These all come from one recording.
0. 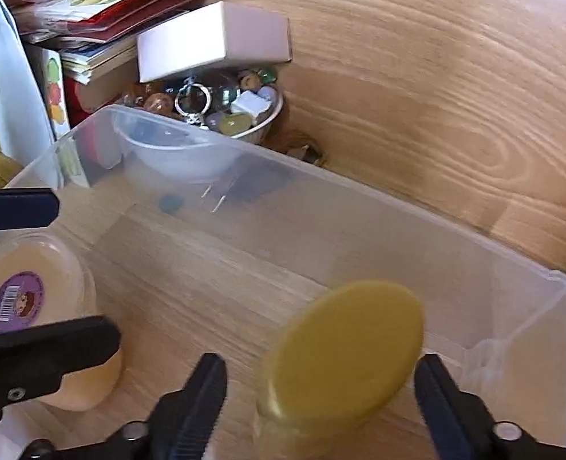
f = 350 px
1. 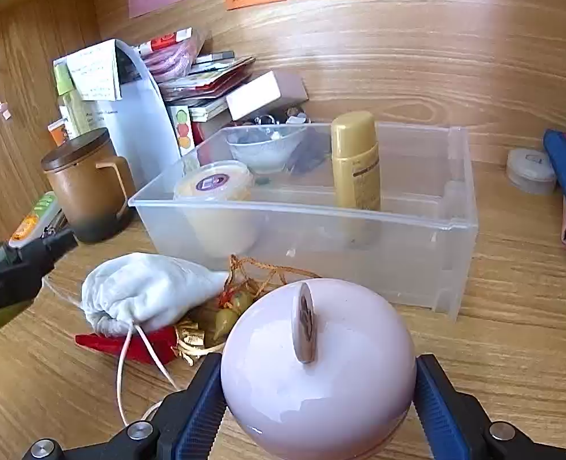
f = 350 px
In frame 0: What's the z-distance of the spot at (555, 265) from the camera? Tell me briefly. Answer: Close to 21.2 cm.
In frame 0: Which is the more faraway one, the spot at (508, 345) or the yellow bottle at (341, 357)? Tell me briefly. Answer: The spot at (508, 345) is more distant.
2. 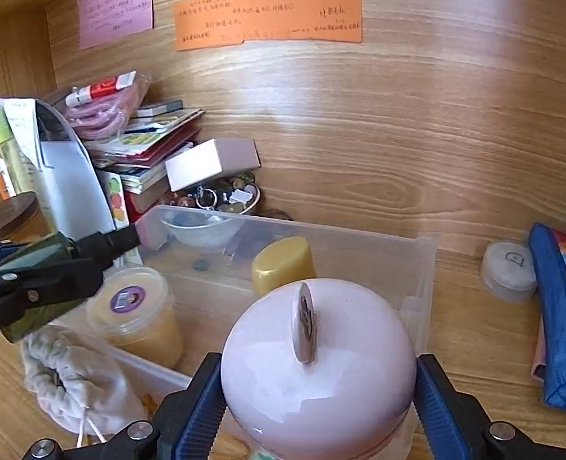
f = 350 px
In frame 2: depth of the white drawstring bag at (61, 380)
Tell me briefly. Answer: It's roughly 15.8 cm from the lens.
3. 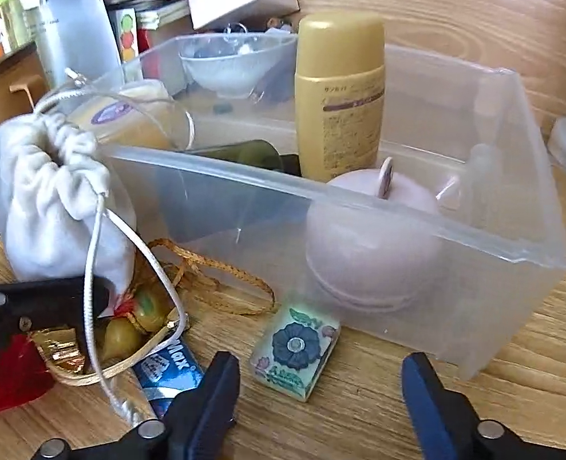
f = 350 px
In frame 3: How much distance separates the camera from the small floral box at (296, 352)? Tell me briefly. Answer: 12.8 cm or so.
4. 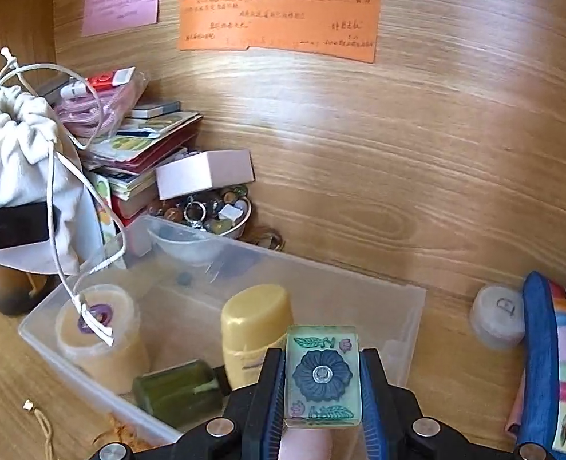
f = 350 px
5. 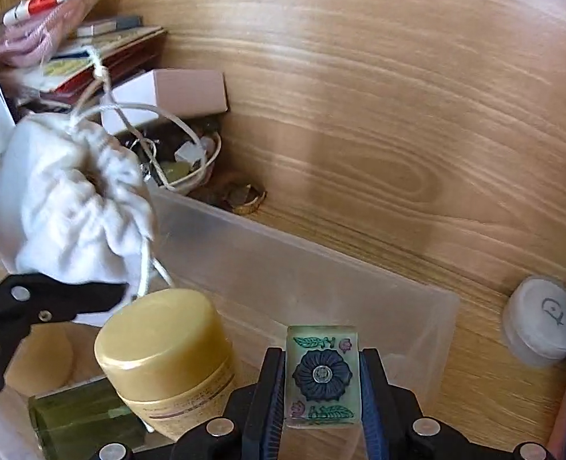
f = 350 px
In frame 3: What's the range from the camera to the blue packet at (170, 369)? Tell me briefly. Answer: The blue packet at (170, 369) sits about 12.8 cm away.
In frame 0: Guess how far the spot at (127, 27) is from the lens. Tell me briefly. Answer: Depth: 17.3 cm.
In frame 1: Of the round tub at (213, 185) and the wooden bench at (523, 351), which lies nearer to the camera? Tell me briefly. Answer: The closer one is the wooden bench.
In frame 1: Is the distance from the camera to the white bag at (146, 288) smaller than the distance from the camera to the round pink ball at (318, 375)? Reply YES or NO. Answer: NO
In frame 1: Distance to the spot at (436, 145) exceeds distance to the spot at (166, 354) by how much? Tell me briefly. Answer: by 8.4 cm
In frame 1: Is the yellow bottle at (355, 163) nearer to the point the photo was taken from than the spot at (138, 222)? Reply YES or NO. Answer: YES
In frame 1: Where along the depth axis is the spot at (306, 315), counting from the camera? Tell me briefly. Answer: It's about 8.8 cm away.
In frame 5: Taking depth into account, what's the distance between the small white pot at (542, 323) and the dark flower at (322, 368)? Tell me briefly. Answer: Around 17.3 cm, point to point.
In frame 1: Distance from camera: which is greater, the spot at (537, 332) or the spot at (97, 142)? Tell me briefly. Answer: The spot at (97, 142) is deeper.
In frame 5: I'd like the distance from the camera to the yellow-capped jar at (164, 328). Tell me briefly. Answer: Its depth is about 9.2 cm.
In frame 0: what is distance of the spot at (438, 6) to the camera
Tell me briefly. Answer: It's 15.9 cm away.
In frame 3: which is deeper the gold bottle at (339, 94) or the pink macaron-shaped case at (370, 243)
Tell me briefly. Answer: The gold bottle, by depth.
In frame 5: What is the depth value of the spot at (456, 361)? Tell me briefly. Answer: Roughly 19.5 cm from the viewpoint.
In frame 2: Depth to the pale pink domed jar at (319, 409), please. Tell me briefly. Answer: The pale pink domed jar at (319, 409) sits about 8.0 cm away.
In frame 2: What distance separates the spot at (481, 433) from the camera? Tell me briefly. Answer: The depth is 6.3 cm.
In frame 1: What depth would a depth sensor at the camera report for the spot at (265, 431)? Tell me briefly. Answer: Its depth is about 8.0 cm.
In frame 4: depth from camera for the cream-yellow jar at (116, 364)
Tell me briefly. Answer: Close to 20.6 cm.
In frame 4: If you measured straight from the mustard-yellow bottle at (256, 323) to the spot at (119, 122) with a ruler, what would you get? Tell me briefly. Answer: It comes to 26.0 cm.
